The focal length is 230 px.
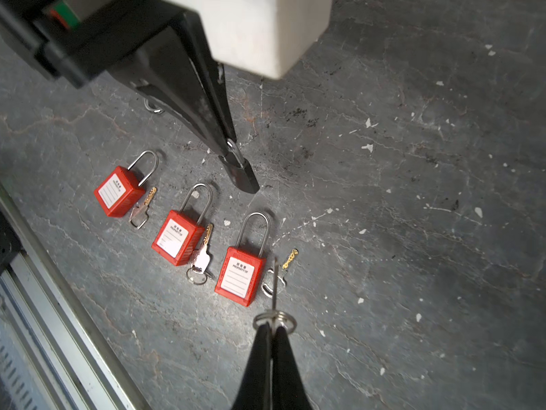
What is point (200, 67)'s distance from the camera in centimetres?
12.3

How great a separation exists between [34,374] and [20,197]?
8.73 inches

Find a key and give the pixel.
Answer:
(274, 284)

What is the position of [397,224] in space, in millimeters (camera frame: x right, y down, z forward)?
(120, 18, 224)

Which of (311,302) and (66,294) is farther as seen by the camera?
(66,294)

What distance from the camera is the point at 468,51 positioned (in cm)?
23.0

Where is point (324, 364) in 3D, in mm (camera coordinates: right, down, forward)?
(49, 143, 221)

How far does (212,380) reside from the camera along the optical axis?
241 mm

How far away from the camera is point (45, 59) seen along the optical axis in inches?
3.58

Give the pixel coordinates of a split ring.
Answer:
(275, 318)

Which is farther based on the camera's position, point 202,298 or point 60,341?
point 60,341

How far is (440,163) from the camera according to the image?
0.22 m

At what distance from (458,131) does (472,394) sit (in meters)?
0.22

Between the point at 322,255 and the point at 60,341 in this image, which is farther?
the point at 60,341

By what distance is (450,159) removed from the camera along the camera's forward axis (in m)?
0.22

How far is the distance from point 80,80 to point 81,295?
0.985 ft

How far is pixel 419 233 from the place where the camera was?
21.9 centimetres

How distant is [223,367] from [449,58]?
1.229 ft

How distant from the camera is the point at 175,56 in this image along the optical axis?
0.11 metres
